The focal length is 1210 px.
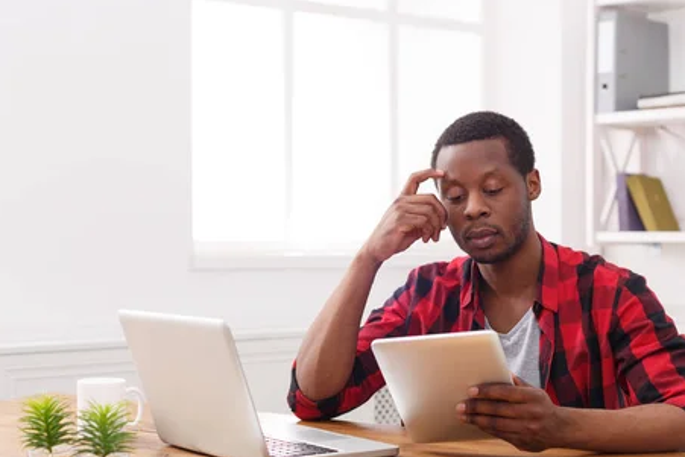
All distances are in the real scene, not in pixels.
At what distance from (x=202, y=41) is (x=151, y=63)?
0.96ft

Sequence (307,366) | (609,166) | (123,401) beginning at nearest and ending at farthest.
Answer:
(123,401) < (307,366) < (609,166)

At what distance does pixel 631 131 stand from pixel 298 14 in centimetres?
115

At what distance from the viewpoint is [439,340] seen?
1.65 metres

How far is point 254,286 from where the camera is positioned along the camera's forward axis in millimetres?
3718

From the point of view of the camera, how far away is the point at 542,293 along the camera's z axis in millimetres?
2110

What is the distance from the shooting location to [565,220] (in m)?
4.01

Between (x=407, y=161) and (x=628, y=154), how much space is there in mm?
748

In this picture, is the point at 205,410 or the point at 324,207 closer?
the point at 205,410

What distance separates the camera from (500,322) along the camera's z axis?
7.24ft

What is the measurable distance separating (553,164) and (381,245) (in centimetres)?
197

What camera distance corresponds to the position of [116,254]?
3.46m

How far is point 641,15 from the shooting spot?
396 centimetres

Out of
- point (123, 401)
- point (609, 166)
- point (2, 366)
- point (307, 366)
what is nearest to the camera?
point (123, 401)

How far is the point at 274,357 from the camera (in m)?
3.66

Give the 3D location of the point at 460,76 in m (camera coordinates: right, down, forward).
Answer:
(0.42, -0.53, 4.25)

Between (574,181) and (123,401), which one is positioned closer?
(123,401)

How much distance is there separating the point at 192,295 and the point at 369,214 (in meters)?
0.77

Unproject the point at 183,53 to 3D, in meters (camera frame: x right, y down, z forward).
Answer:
(-0.47, -0.51, 3.57)

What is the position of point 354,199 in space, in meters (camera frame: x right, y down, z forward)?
(0.04, -0.10, 4.06)

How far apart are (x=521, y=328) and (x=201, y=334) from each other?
74 cm

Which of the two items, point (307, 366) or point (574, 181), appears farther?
point (574, 181)

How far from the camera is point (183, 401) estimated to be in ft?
5.72
